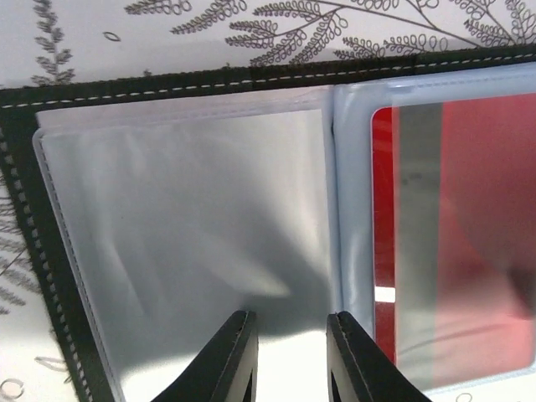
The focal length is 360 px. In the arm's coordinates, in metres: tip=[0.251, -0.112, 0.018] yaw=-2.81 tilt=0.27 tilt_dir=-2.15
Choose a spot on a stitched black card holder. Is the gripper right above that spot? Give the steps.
Stitched black card holder: pixel (12, 106)
Spot straight below the gripper: (288, 314)
Gap right in the picture: about -0.060 m
Gap up in the picture: about 0.059 m
Picture right, in the arm's axes = (cos(yaw), sin(yaw)) = (cos(-2.81), sin(-2.81)) = (-0.946, -0.326)
Picture up, in the arm's axes = (-sin(yaw), cos(yaw)) = (0.326, -0.946)
Move = gap right * picture right + gap up * picture up = -0.060 * (-0.946, -0.326) + 0.059 * (0.326, -0.946) = (0.076, -0.036) m
New position = tip + move = (0.251, -0.112) + (0.076, -0.036) = (0.327, -0.148) m
Distance to move = sqrt(0.076^2 + (-0.036)^2) = 0.084 m
Lined up (within 0.02 m)? 0.084 >= 0.02, so no
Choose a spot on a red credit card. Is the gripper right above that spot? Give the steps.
Red credit card: pixel (469, 154)
Spot straight below the gripper: (288, 314)
Gap right in the picture: about 0.048 m
Gap up in the picture: about 0.044 m
Picture right, in the arm's axes = (cos(yaw), sin(yaw)) = (cos(-2.81), sin(-2.81)) = (-0.946, -0.326)
Picture up, in the arm's axes = (-sin(yaw), cos(yaw)) = (0.326, -0.946)
Move = gap right * picture right + gap up * picture up = 0.048 * (-0.946, -0.326) + 0.044 * (0.326, -0.946) = (-0.031, -0.057) m
New position = tip + move = (0.251, -0.112) + (-0.031, -0.057) = (0.220, -0.169) m
Distance to move = sqrt((-0.031)^2 + (-0.057)^2) = 0.065 m
Lined up (within 0.02 m)? 0.065 >= 0.02, so no
